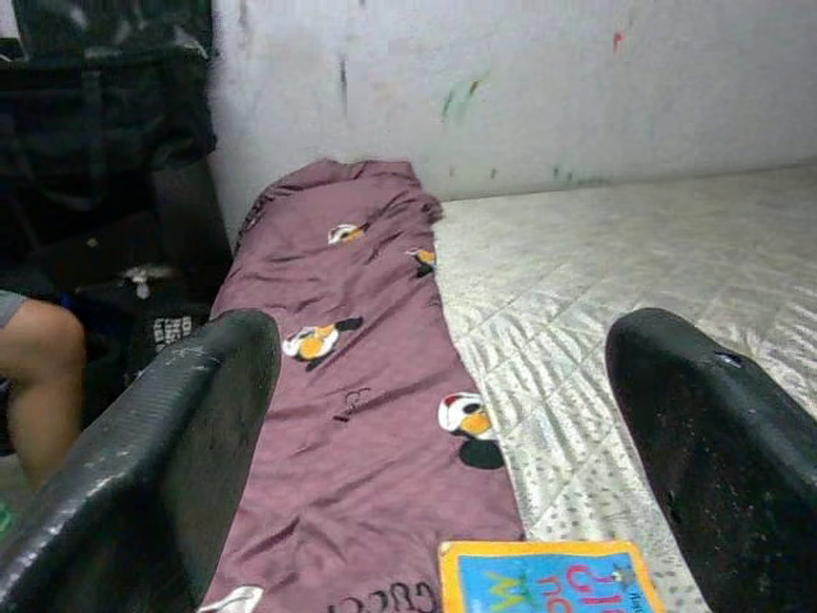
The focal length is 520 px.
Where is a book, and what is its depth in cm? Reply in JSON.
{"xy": [549, 579], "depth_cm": 43.1}
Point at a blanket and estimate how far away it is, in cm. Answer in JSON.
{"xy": [359, 423], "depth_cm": 62.5}
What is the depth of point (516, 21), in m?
1.274
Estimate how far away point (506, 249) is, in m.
1.103
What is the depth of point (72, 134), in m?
0.938
